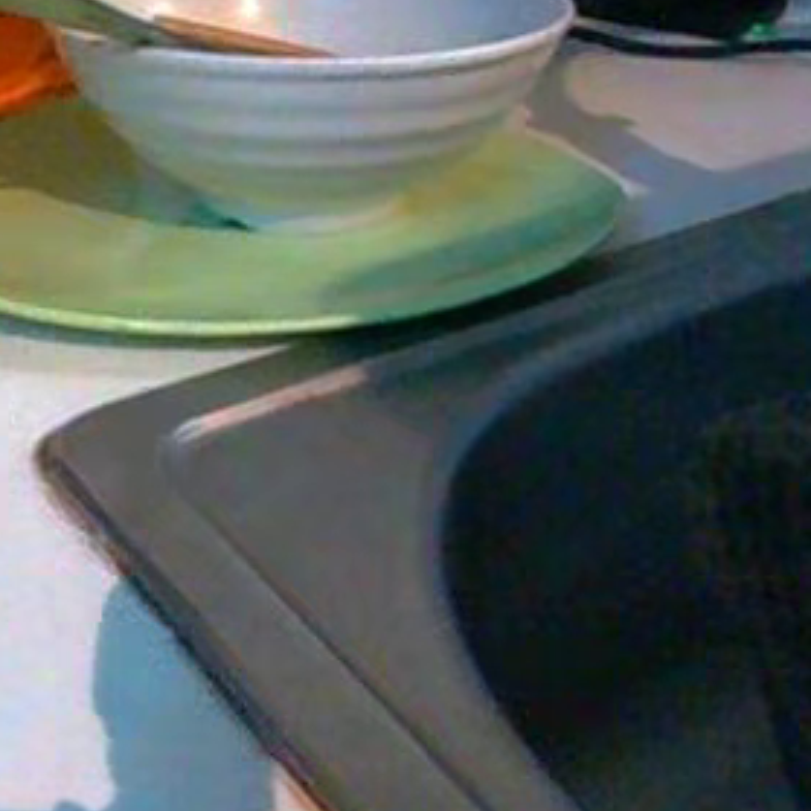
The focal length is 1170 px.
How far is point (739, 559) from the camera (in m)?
0.094
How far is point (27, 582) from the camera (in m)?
0.225
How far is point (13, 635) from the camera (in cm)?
21.2
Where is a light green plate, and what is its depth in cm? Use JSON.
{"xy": [30, 219], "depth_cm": 36.3}
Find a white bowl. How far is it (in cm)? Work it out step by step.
Pixel: (283, 140)
Edges: (82, 91), (527, 91)
Size in the image = 527 - 82 = 445 px
Physical size: about 12.1 cm
Depth = focal length * physical size / size in the image = 1170 * 12.1 / 445 = 31.8 cm
